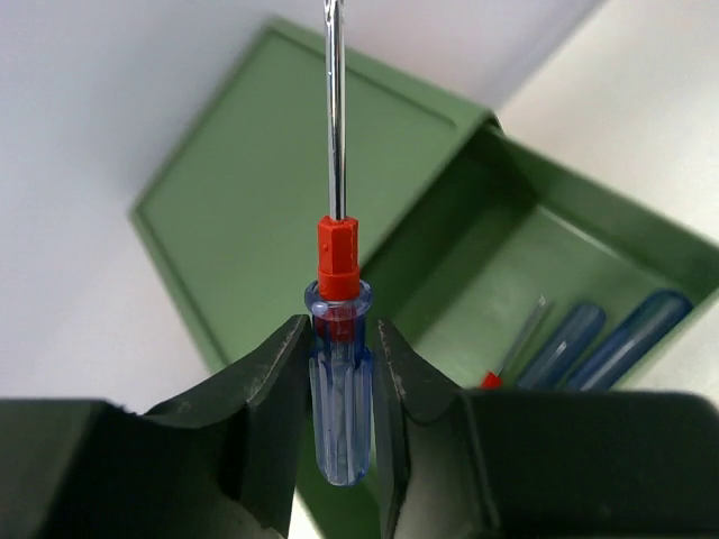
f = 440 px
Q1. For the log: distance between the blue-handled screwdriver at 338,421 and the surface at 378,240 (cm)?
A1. around 8.9 cm

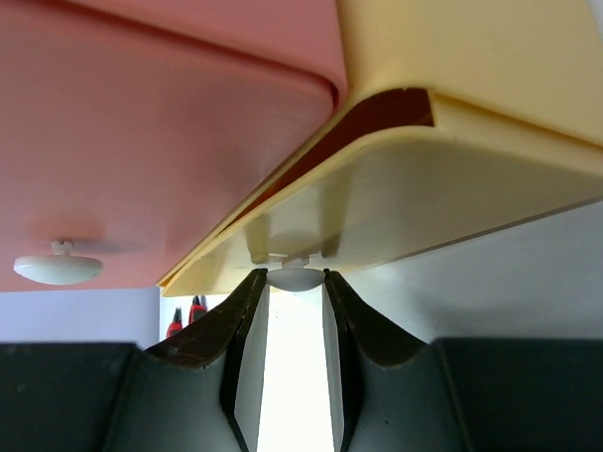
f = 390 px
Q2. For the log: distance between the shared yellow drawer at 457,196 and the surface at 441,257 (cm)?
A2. around 6.1 cm

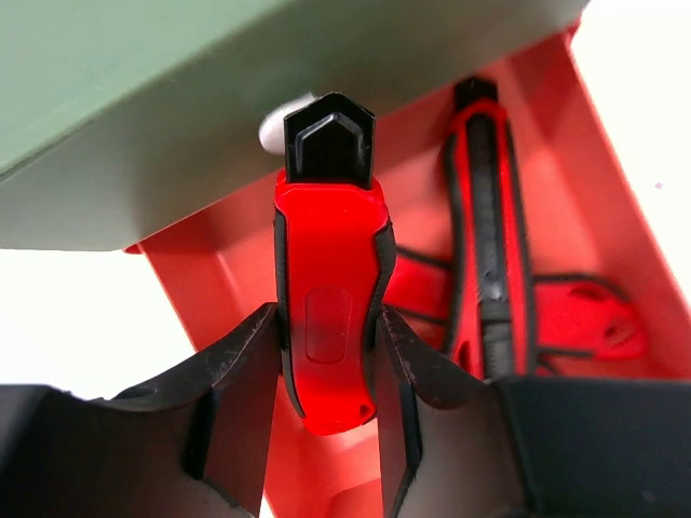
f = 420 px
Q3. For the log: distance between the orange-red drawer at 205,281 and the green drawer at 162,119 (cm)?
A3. around 12.7 cm

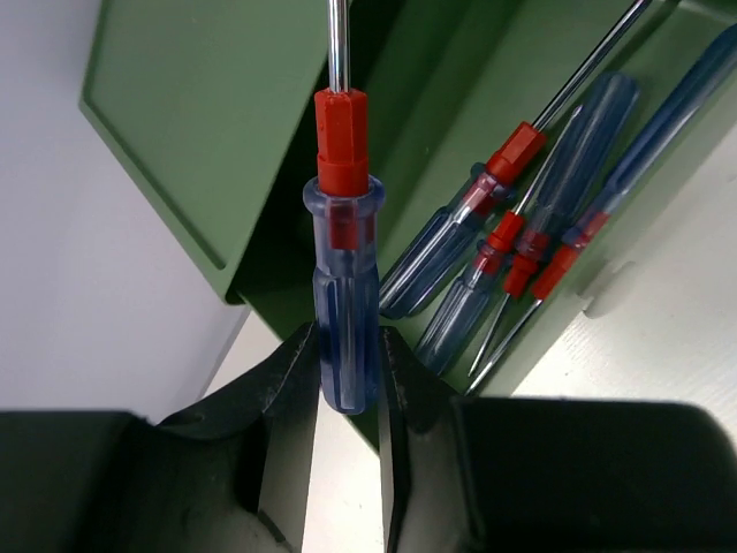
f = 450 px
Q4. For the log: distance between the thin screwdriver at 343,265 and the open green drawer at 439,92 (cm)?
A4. around 12.3 cm

